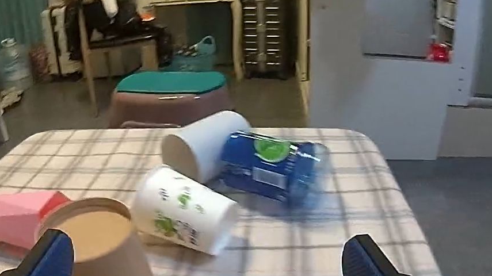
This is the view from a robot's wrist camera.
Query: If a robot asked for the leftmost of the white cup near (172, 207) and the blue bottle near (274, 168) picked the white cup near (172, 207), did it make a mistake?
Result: No.
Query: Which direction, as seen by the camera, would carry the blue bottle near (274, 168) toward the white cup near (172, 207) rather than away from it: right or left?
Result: Left.
